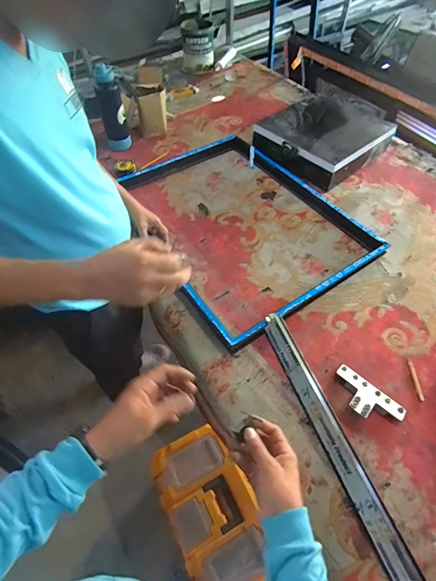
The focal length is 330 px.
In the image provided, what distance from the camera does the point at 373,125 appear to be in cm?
125.0

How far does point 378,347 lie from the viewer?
2.710 feet

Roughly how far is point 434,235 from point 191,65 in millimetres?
1563

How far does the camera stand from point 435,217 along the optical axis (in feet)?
3.670

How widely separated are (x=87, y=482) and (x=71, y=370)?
49.81 inches

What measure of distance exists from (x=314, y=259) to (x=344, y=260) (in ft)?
0.297

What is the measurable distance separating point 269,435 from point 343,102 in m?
1.438

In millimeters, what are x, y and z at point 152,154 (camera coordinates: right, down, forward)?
(-265, -547, 1313)

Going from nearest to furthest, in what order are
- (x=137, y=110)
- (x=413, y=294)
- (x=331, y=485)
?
(x=331, y=485) → (x=413, y=294) → (x=137, y=110)

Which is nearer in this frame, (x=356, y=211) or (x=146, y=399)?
(x=146, y=399)

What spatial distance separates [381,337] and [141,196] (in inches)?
35.15

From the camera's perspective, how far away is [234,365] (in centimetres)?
79.2

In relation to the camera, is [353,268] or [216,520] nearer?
[353,268]

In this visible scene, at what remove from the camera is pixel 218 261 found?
1.012 metres

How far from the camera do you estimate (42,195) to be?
1.790 ft

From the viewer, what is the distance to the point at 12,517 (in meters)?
0.373

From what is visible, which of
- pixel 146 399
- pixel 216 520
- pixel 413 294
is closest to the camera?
pixel 146 399

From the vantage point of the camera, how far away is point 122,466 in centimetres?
132.7

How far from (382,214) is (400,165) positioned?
0.322 m

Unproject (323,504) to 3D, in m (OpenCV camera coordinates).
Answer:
(0.200, 0.407, 0.621)

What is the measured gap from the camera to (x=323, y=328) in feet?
2.813

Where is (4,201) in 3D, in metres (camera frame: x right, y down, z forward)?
(-0.330, -0.138, 0.507)
